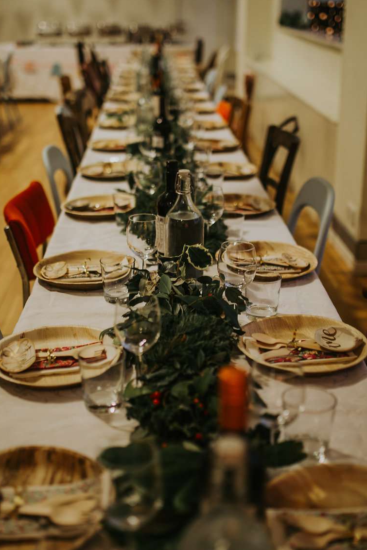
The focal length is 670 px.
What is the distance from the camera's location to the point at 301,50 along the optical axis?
6843 millimetres

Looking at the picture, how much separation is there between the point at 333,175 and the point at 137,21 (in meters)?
9.20

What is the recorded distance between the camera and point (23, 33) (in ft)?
40.3

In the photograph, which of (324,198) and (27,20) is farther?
(27,20)

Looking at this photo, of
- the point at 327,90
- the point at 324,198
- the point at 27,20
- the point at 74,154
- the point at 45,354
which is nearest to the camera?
the point at 45,354

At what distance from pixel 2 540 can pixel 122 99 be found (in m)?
4.72

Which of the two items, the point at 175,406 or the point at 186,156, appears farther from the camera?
the point at 186,156

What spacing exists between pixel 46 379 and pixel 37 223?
4.05ft

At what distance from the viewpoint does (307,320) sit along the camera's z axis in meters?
1.62

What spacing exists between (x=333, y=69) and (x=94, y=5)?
313 inches

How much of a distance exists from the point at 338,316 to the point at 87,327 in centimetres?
63

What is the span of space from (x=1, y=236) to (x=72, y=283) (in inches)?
120

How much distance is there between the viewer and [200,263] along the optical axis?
154cm

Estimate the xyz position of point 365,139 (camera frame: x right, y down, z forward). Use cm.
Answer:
(101, -76, 369)

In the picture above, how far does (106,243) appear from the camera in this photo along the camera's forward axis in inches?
87.3

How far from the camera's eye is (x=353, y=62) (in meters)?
3.89

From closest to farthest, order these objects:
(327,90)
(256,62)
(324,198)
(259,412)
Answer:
1. (259,412)
2. (324,198)
3. (327,90)
4. (256,62)

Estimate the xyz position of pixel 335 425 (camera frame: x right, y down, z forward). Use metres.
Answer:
(0.28, 0.28, 1.24)

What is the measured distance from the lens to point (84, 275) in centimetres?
191

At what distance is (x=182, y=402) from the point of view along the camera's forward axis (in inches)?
44.2

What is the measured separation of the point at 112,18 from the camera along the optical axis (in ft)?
40.5

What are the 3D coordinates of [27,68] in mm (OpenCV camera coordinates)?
(-2364, -3136, 9972)
